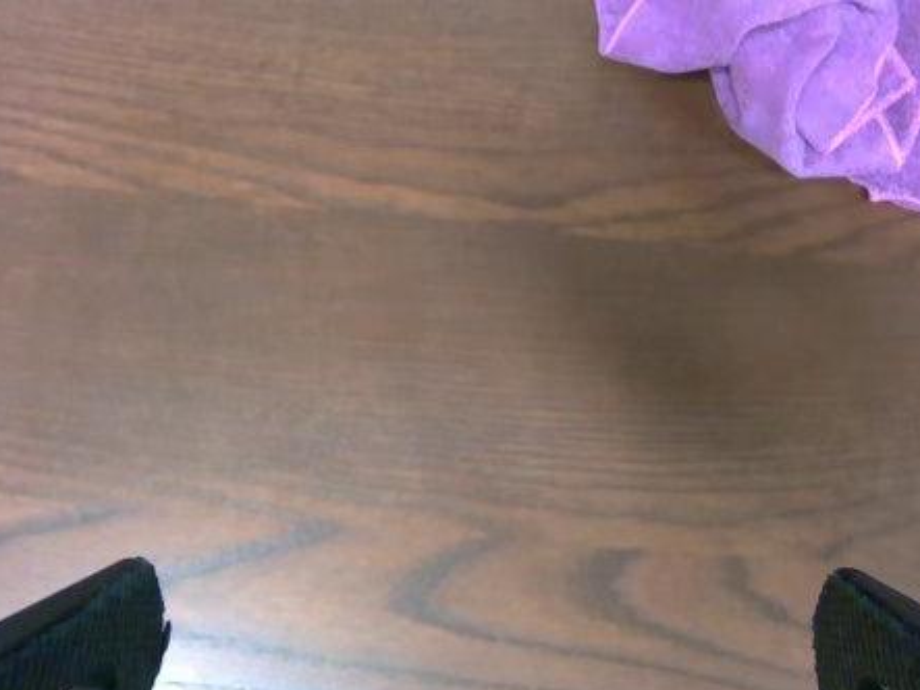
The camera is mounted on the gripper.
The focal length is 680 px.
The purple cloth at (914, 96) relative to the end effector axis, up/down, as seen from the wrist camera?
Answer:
0.055 meters up relative to the gripper axis.
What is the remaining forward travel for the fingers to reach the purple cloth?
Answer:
0.362 meters.
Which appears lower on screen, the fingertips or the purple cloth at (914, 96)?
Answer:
The fingertips are lower in the picture.
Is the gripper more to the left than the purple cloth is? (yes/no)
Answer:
yes
